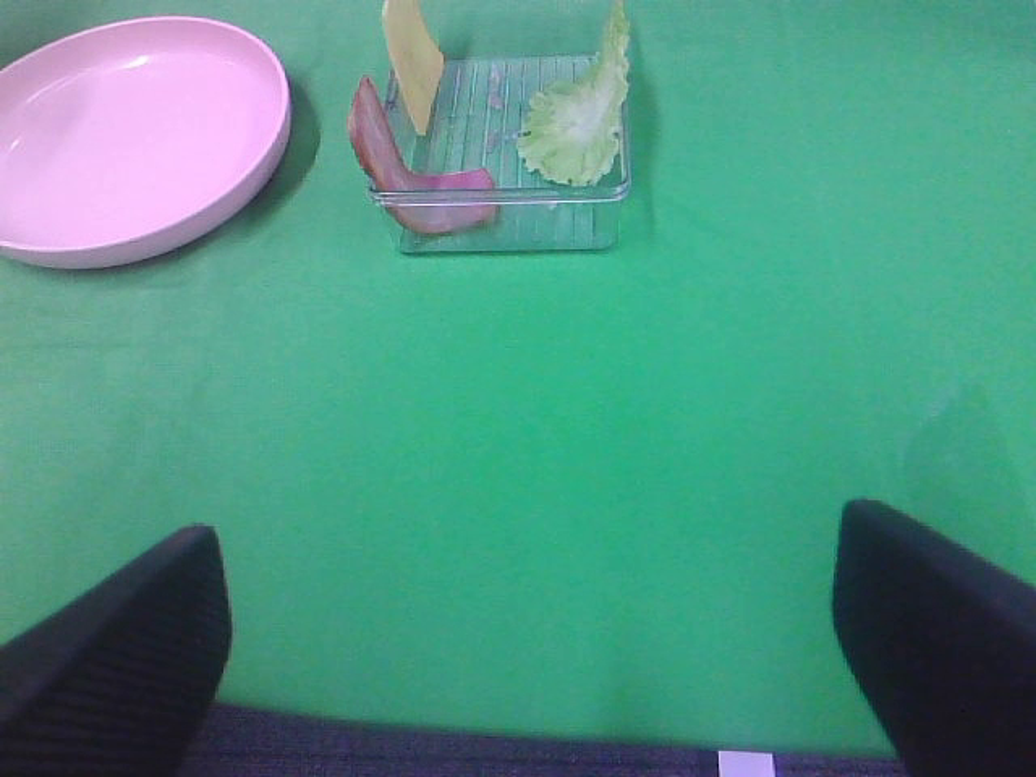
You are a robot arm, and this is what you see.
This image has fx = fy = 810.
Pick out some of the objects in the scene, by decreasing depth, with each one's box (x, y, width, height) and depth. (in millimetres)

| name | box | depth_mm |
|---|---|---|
| clear plastic container | [371, 55, 260, 199] | 511 |
| pink plate | [0, 16, 290, 253] | 506 |
| green lettuce leaf | [516, 0, 114, 185] | 487 |
| pink food piece | [346, 76, 151, 159] | 398 |

